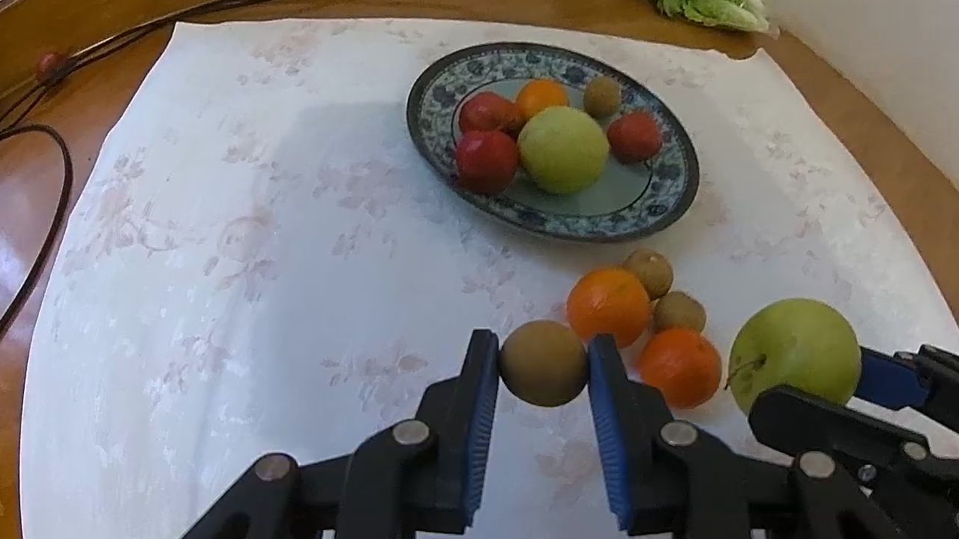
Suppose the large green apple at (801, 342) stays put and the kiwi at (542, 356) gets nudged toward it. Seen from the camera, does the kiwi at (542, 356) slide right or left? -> right
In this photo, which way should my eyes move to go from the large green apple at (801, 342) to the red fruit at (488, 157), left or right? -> left
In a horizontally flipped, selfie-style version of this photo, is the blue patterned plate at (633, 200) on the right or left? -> left
